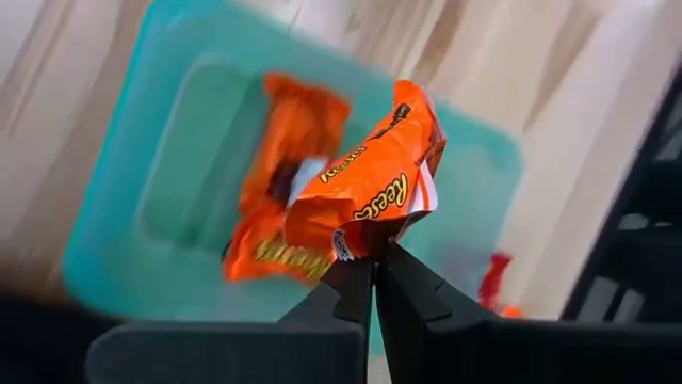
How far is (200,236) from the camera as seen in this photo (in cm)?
19.9

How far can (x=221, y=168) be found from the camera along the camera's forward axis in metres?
0.198

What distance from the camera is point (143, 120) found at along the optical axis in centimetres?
18.2

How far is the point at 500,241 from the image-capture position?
27.2 cm

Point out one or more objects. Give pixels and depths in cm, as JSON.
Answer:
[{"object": "small teal bin", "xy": [469, 171], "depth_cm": 25.4}, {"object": "orange candy packet", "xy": [368, 181], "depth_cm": 8.8}]

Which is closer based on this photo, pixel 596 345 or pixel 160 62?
pixel 596 345

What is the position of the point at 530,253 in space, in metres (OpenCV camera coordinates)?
(0.155, 0.048, 0.284)

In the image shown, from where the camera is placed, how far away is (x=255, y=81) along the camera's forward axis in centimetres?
19.8

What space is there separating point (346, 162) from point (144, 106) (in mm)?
143

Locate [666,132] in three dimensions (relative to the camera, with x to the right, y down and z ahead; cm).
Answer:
(29.4, -5.6, 31.0)

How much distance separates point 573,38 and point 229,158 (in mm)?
276

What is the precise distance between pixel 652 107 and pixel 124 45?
414 mm

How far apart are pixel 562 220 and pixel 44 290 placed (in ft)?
1.184

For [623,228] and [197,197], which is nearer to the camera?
[197,197]

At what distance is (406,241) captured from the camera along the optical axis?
0.799ft

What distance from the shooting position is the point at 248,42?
0.637 ft

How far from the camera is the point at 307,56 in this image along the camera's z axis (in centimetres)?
20.6

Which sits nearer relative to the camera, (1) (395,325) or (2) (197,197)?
(1) (395,325)
